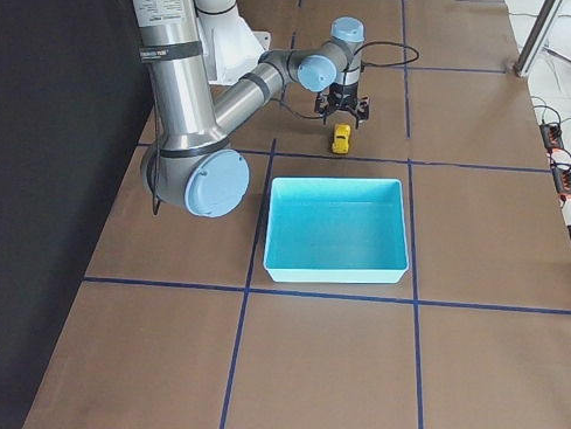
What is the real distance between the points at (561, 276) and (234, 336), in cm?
78.6
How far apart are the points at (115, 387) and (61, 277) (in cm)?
36.3
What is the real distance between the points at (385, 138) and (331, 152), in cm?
17.2
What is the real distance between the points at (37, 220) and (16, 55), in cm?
36.9
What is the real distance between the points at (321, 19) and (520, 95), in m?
0.758
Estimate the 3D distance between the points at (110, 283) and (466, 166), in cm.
97.8
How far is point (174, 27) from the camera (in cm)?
62.9
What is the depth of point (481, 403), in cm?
88.8
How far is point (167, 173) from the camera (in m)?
0.708
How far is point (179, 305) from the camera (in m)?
1.002
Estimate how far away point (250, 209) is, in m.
1.148
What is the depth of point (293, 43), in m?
1.532
